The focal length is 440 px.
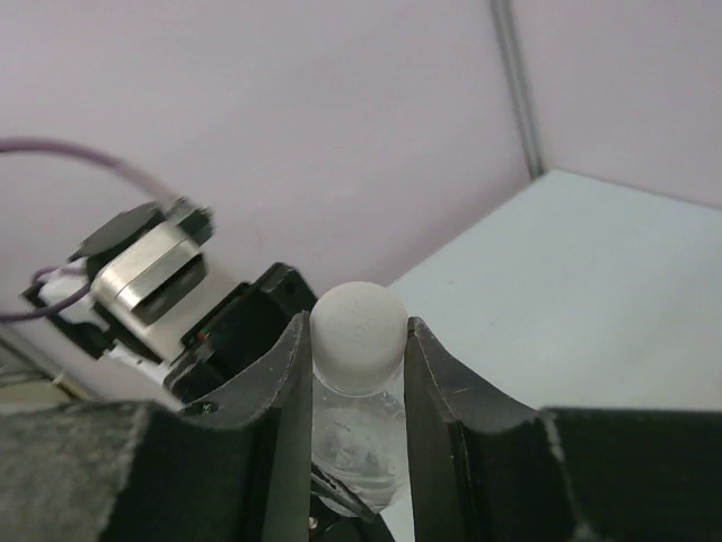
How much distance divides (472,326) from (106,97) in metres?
0.652

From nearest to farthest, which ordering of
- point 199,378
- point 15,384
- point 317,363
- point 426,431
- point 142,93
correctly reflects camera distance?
1. point 426,431
2. point 317,363
3. point 199,378
4. point 142,93
5. point 15,384

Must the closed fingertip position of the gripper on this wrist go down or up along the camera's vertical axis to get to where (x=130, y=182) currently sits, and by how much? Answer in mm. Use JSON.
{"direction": "up", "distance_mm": 159}

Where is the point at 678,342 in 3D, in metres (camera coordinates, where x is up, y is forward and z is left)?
(-0.089, 0.563, -0.404)

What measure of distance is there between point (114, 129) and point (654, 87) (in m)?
0.827

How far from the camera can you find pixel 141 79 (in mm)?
634

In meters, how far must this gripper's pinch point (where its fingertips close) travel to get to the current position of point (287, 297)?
0.096

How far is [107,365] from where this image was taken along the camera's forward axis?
2.532 feet

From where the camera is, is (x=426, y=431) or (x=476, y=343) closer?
(x=426, y=431)

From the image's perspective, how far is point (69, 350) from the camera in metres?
0.733

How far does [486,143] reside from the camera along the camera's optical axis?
0.943 meters

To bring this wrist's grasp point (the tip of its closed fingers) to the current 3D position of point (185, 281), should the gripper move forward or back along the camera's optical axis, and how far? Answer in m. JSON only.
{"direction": "forward", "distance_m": 0.070}

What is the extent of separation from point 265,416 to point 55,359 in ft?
2.749

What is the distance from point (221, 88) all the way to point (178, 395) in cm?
60.3

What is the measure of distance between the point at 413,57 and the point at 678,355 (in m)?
0.633

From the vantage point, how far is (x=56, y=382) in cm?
72.7

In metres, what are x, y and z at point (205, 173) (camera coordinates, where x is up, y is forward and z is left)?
(0.166, 0.725, 0.264)

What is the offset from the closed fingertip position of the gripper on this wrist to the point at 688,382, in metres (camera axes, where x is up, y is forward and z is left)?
(-0.113, 0.373, -0.388)

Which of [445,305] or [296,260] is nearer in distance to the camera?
[445,305]

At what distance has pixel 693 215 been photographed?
27.97 inches

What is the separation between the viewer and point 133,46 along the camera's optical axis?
615 mm

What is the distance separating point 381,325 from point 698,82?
2.421 ft

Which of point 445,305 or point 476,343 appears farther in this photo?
point 445,305

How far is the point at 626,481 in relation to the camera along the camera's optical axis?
1.20 inches

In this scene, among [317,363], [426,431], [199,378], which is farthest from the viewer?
[199,378]

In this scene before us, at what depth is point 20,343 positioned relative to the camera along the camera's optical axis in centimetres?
68.3

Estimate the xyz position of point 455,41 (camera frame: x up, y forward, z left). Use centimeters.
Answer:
(43.4, 81.6, -16.6)
